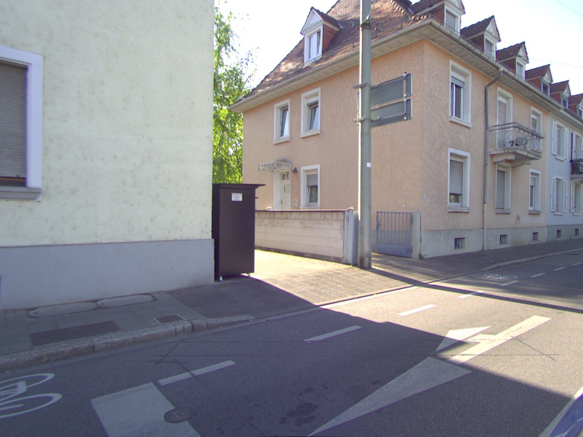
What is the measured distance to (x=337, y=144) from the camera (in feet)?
49.5

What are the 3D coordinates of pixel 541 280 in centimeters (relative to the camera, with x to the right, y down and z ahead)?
(596, 143, 847)

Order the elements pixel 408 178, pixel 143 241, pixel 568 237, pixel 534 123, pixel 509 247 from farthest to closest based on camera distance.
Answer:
pixel 568 237 > pixel 534 123 > pixel 509 247 > pixel 408 178 > pixel 143 241

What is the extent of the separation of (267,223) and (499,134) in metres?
10.9

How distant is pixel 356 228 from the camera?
9875 mm

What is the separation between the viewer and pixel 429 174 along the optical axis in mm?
12204

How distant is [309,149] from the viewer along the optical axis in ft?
54.0

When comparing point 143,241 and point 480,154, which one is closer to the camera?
point 143,241

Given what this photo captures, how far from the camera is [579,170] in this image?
22818 millimetres

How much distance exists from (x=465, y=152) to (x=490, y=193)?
2.70 meters

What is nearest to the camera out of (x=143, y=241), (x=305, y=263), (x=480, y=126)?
(x=143, y=241)

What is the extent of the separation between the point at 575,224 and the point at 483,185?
13560 millimetres

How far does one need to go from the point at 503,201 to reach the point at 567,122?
10285mm

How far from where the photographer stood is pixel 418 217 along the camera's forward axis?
1182 cm

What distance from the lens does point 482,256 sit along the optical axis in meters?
12.5

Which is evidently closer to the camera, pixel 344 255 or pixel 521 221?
pixel 344 255

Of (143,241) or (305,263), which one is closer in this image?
(143,241)

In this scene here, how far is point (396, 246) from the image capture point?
12.4 metres

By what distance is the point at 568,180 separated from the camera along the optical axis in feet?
71.5

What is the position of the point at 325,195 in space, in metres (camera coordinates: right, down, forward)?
(1.48, -0.95, 15.67)

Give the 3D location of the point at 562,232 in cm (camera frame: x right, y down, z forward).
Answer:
(1665, 82, 2174)

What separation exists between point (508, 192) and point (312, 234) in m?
11.2

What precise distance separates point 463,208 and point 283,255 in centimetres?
723
